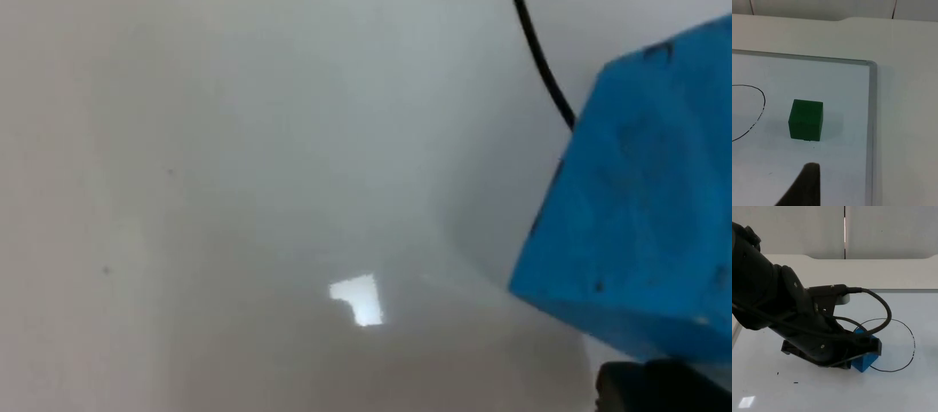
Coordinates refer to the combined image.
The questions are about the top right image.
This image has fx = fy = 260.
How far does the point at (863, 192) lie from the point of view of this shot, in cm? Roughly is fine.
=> It's roughly 38 cm from the lens.
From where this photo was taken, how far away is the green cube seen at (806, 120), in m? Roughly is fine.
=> Approximately 0.41 m.
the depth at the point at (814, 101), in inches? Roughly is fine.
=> Looks like 17 in.
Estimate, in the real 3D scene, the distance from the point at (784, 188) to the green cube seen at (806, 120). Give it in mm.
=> I get 107 mm.
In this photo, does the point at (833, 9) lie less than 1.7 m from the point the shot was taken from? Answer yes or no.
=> Yes.
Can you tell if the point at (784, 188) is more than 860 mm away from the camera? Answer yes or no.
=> No.
